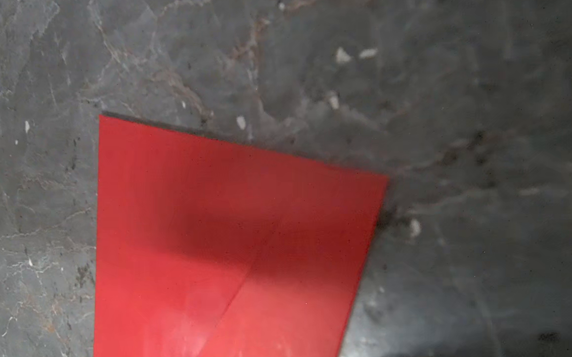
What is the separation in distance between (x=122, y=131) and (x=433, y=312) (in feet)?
0.380

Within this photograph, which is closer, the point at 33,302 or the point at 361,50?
the point at 361,50

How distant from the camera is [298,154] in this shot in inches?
3.90

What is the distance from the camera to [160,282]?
123 millimetres

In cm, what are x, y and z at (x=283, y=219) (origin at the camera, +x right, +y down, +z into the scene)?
(-0.2, 1.2, 10.2)

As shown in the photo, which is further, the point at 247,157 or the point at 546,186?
the point at 247,157

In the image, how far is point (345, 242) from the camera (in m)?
0.096

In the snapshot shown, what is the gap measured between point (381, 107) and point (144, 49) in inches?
3.24

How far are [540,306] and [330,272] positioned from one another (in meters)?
0.041

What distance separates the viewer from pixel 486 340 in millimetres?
87

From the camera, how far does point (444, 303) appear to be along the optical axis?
0.090 metres

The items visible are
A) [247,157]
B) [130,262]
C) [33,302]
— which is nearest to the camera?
[247,157]

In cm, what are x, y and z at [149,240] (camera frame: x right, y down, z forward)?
(-5.5, 2.3, 12.3)

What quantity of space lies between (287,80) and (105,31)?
8.1 centimetres

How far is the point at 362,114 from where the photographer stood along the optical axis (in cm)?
9.2

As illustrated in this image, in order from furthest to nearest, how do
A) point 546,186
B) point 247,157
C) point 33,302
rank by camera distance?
point 33,302, point 247,157, point 546,186

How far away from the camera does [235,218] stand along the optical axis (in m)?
0.107

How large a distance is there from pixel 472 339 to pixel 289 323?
0.044 meters

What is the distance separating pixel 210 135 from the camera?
109mm

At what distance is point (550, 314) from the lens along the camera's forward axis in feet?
0.273

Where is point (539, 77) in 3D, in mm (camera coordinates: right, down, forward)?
(46, -17, 81)

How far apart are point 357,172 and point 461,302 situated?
3.6cm

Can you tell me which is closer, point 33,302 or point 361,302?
point 361,302
